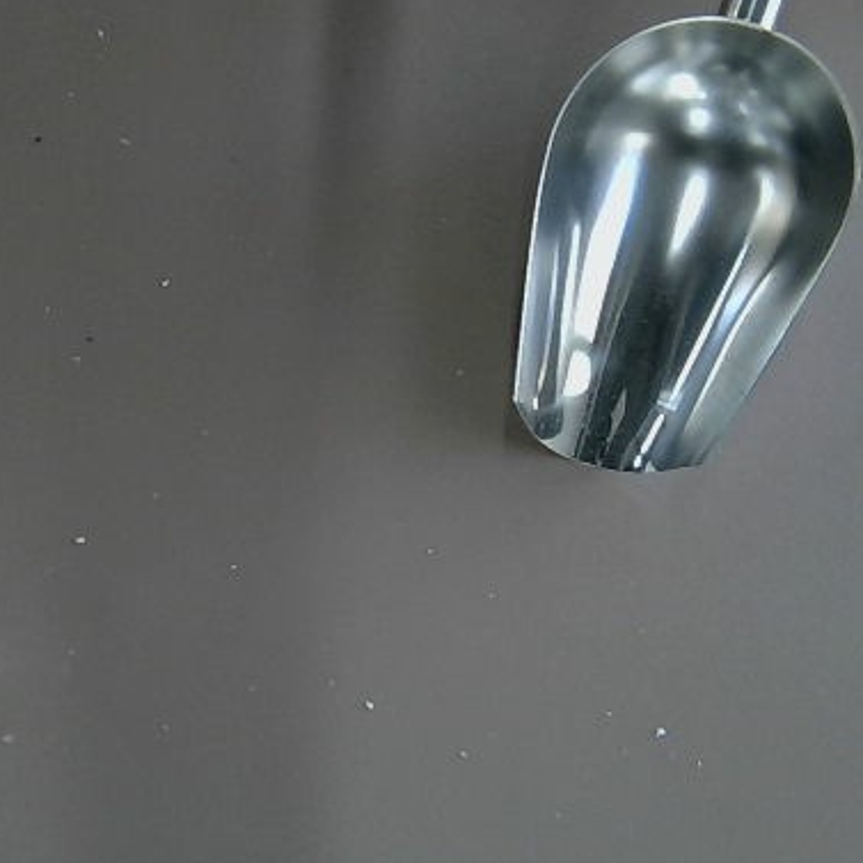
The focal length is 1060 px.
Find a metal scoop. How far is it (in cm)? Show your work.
Location: (699, 177)
Edge pixels: (557, 119), (839, 227)
Span in the image = √((839 - 557)² + (227 - 119)²) = 302 px
Actual span ≈ 9.6 cm
Depth = focal length · actual span / span in the image = 1060 · 9.6 / 302 = 33.7 cm
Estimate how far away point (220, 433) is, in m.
0.376
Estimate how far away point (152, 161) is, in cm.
37.7
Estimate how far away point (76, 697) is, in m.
0.377
